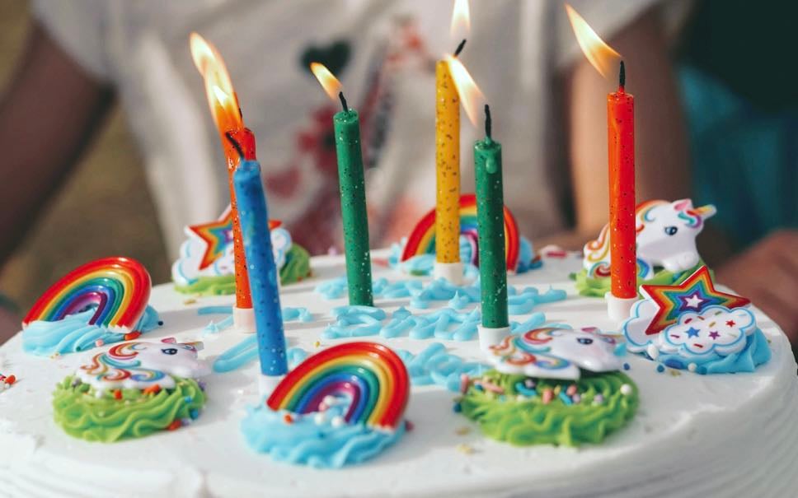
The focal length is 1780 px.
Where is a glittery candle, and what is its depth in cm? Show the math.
Pixel: (621, 190)
Edge pixels: (621, 62), (623, 297)
Size in the image = √((623 - 621)² + (297 - 62)²) = 235 px
Physical size ≈ 7.2 cm
Depth = focal length · physical size / size in the image = 1780 · 7.2 / 235 = 54.5 cm
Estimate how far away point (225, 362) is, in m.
0.532
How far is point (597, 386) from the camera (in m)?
0.491
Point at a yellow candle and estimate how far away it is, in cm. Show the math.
Pixel: (447, 165)
Edge pixels: (445, 60), (448, 261)
Size in the image = √((448 - 445)² + (261 - 60)²) = 201 px
Physical size ≈ 6.7 cm
Depth = focal length · physical size / size in the image = 1780 · 6.7 / 201 = 59.3 cm
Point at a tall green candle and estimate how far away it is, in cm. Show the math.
Pixel: (490, 230)
Edge pixels: (485, 104), (495, 327)
Size in the image = √((495 - 485)² + (327 - 104)²) = 223 px
Physical size ≈ 6.5 cm
Depth = focal length · physical size / size in the image = 1780 · 6.5 / 223 = 51.9 cm
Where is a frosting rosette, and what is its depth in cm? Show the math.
Pixel: (550, 407)
Edge pixels: (456, 408), (636, 407)
Size in the image = √((636 - 456)² + (408 - 407)²) = 180 px
Physical size ≈ 4.9 cm
Depth = focal length · physical size / size in the image = 1780 · 4.9 / 180 = 48.5 cm
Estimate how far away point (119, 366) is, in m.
0.512
